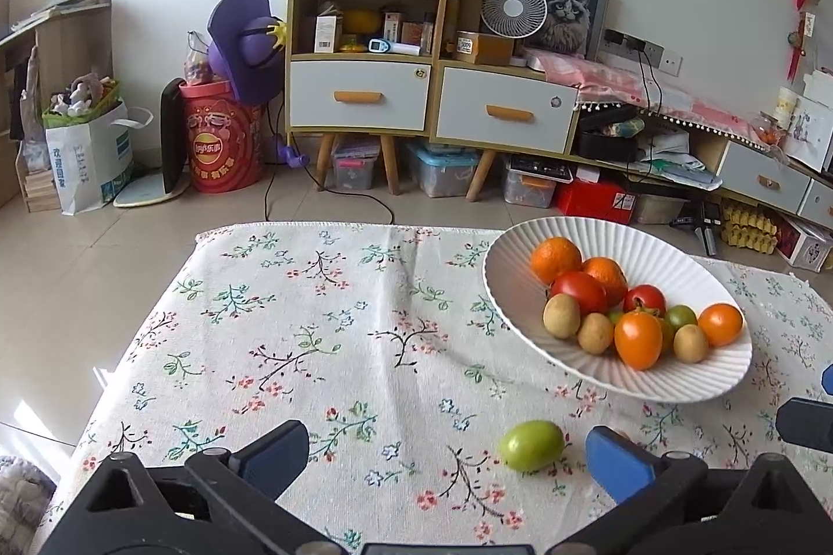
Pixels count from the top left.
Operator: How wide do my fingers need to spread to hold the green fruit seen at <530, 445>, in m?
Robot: 0.035m
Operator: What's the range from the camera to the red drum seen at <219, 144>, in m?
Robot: 1.044m
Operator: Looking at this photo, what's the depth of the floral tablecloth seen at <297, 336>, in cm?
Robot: 28.2cm
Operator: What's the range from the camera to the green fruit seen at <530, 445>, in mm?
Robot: 215mm
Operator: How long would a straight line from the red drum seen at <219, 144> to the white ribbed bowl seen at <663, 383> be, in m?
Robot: 1.256m
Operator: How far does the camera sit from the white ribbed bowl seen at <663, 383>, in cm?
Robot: 24.4cm
